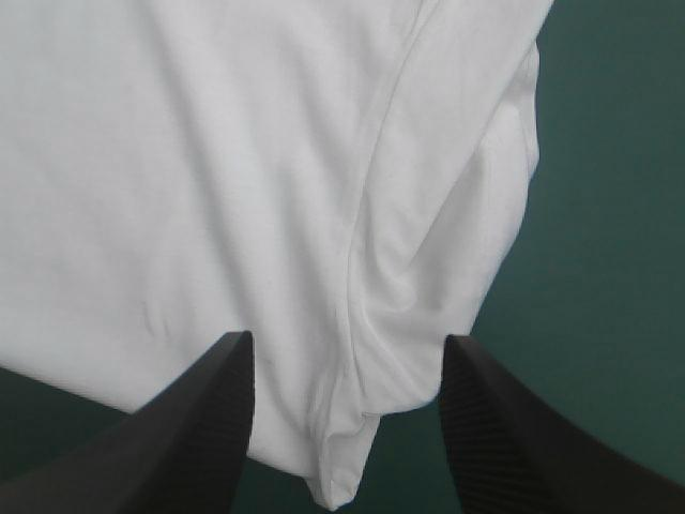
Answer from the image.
Estimate depth: the spot at pixel (471, 32).
roughly 25.2 cm

Say whether the spot at pixel (582, 203) is located less than 37 cm from the camera that shot this. Write 1 for yes and 0 for no.
1

What's the distance from my viewpoint to the spot at pixel (621, 221)?
roughly 24.1 cm

Hey, which is nearer the camera, the spot at pixel (622, 484) or the spot at pixel (320, 160)?
the spot at pixel (622, 484)

Estimate the distance from the camera to the spot at pixel (157, 315).
roughly 25.8 cm

Tell me how far it is between the spot at pixel (157, 315) and the spot at pixel (40, 65).
roughly 14.2 cm

Let me know the depth of the spot at pixel (40, 65).
roughly 27.2 cm

